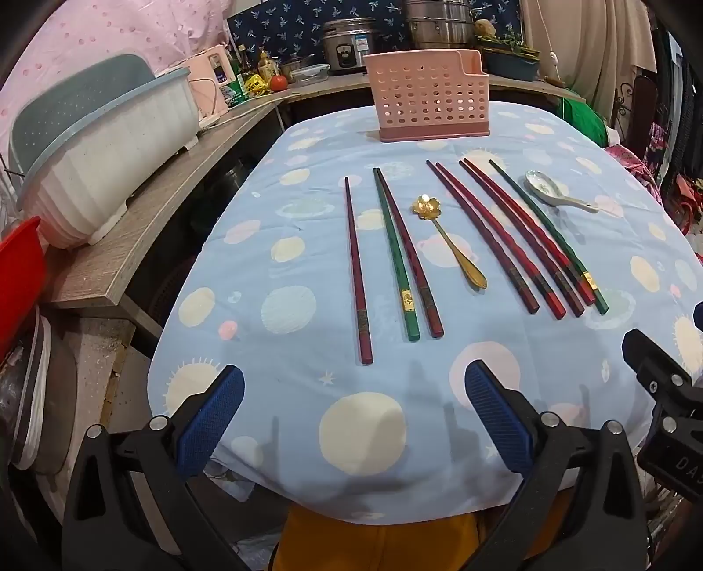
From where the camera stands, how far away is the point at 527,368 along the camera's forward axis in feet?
0.47

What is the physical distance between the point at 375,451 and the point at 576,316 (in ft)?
0.57

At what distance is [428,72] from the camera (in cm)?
28.4

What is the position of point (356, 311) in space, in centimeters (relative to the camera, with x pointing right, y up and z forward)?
(0.3, -1.9, 19.8)

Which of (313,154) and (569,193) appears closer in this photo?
(569,193)

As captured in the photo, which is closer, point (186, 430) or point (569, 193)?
point (186, 430)

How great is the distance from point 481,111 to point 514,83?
57.5cm

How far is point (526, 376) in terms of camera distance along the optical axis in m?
0.14

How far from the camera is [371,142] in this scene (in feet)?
1.28

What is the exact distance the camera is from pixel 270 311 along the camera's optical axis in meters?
0.21

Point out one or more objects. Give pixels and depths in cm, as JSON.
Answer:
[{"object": "blue patterned tablecloth", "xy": [308, 439], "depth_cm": 14.6}, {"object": "white ceramic spoon", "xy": [554, 191], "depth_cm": 23.3}, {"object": "gold flower-bowled spoon", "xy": [448, 242], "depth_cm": 22.4}, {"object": "wooden counter", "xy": [145, 229], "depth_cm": 23.8}, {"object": "pink perforated utensil holder", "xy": [426, 99], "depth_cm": 31.9}]

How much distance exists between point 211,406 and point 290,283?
156mm

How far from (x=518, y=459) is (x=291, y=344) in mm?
164

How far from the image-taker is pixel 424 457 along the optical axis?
126 millimetres

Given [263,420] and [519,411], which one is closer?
[519,411]

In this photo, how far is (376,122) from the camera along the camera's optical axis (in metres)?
0.46

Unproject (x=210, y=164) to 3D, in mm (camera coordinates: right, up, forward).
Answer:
(-221, 187, 350)

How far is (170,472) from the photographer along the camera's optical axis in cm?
4.4
